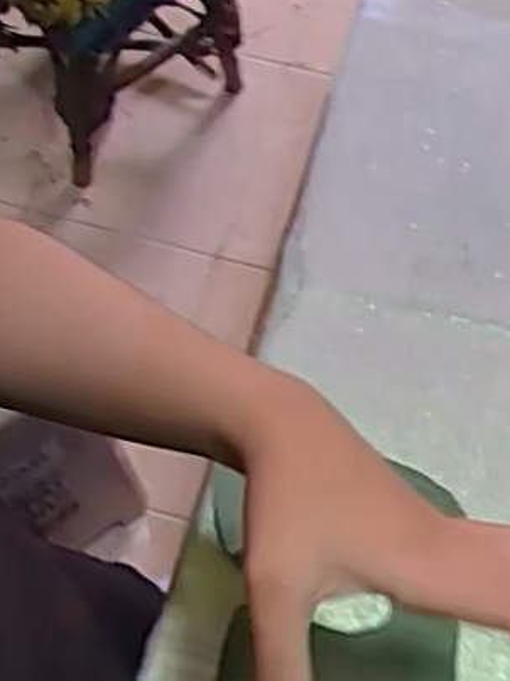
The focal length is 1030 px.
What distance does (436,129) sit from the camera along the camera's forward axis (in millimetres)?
781

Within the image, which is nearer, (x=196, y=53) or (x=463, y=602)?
(x=463, y=602)

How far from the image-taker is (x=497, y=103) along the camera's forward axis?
788 millimetres

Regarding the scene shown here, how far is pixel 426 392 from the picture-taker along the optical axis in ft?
2.227

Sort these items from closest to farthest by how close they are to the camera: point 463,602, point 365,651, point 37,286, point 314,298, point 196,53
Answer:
point 463,602 → point 37,286 → point 365,651 → point 314,298 → point 196,53

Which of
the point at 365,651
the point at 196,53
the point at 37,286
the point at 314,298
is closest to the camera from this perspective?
the point at 37,286

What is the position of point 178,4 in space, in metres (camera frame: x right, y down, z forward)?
(-0.117, -0.511, 1.536)

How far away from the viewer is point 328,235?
721 mm

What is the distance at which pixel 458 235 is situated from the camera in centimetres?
72.4

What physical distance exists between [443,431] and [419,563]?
31.5cm

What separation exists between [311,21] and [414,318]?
1.262 meters

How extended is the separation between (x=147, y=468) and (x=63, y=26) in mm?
614

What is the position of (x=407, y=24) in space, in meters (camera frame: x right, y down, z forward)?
(0.126, -0.261, 0.830)

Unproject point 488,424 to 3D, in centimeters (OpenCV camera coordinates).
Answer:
(15.2, 5.5, 66.7)

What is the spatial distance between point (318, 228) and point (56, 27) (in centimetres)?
82.2

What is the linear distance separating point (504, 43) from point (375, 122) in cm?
13.8

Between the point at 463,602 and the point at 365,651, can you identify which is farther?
the point at 365,651

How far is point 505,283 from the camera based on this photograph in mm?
704

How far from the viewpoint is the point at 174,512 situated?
1.421 meters

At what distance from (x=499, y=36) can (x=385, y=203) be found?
7.83 inches

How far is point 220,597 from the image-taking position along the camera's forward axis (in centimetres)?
61.1

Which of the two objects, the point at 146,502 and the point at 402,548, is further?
the point at 146,502

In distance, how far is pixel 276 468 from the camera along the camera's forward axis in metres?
0.382
